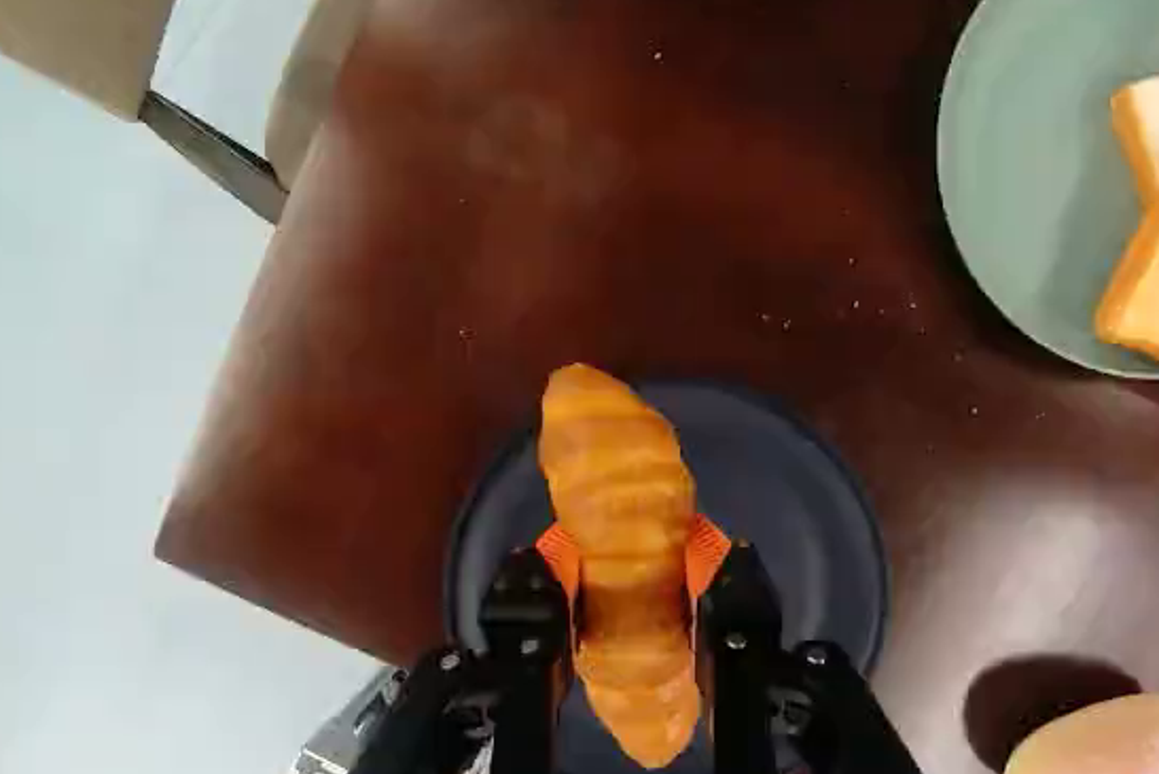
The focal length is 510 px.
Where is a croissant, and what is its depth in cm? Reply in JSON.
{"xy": [626, 493], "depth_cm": 15.1}
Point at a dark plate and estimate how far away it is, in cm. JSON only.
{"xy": [825, 535], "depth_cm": 29.4}
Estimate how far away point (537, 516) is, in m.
0.295
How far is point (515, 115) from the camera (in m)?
0.286
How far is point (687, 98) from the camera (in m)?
0.285
